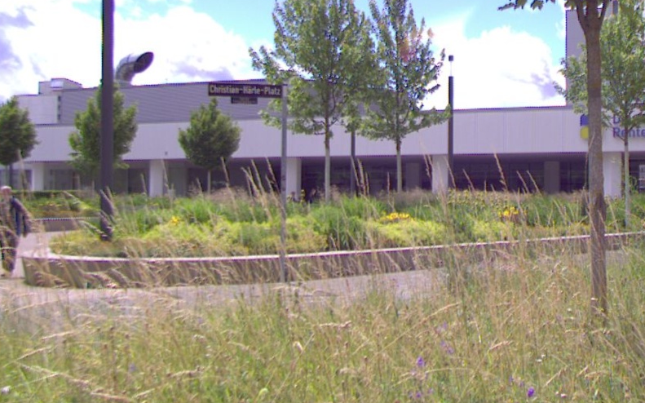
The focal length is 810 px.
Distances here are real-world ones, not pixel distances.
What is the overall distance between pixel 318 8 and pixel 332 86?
1.88 m

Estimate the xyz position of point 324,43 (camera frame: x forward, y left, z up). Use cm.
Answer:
(1939, -9, 361)

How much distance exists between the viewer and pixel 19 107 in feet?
129

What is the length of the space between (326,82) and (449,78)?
1054 cm

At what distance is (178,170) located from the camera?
193ft

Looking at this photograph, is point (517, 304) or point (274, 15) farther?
point (274, 15)

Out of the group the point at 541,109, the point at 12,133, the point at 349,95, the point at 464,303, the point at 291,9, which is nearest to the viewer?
the point at 464,303

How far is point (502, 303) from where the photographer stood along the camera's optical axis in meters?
6.54

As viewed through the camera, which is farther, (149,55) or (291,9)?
(149,55)

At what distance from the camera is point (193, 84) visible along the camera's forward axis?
6357cm

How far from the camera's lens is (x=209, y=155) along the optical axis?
143 feet

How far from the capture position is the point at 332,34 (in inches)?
816

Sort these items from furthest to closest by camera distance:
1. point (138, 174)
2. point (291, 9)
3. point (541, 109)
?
point (138, 174) → point (541, 109) → point (291, 9)

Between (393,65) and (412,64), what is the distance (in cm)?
86

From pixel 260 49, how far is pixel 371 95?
2.95m

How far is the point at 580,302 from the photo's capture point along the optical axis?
6.47 meters

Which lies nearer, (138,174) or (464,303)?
(464,303)

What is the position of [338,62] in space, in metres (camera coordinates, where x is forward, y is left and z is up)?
(19.49, -0.42, 3.20)

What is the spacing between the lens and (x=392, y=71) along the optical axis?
2337 centimetres

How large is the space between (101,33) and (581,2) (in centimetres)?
1014

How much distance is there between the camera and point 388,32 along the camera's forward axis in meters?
22.3

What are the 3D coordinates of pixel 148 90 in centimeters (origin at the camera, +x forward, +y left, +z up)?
(6520, 1311, 826)

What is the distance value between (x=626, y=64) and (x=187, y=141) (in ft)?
90.1
